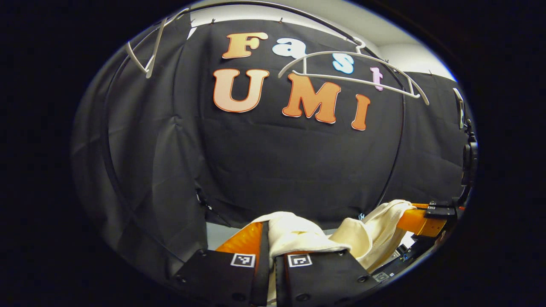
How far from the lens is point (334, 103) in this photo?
26.74 inches

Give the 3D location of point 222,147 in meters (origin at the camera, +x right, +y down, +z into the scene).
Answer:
(-0.291, -0.051, 0.753)

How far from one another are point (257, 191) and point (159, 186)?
1.954 ft

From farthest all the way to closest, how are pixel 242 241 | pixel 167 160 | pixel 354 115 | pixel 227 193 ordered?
pixel 227 193 → pixel 354 115 → pixel 167 160 → pixel 242 241

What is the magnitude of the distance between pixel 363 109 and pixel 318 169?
532mm

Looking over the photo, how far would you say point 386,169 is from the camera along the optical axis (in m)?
0.799

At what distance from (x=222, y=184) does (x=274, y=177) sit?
13.75 inches

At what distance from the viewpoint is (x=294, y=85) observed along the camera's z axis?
64.6 centimetres

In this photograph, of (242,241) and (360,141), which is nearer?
(242,241)

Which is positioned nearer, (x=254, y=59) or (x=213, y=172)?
(x=254, y=59)

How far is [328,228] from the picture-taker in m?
0.971

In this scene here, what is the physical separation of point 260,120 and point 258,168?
312mm

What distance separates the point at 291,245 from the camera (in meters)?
0.074

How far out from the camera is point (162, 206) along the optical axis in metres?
0.483

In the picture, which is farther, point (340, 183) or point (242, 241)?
point (340, 183)

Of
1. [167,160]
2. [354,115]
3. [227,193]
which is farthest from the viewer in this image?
[227,193]

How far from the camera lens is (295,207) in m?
0.891

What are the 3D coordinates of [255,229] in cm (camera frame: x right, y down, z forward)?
(-1.6, 7.7, 10.6)

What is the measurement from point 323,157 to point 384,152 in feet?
1.749

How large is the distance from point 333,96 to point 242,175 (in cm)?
75.7

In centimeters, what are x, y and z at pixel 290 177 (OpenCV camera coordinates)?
(10.4, 15.5, 81.1)

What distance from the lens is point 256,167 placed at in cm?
78.6

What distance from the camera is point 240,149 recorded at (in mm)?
752
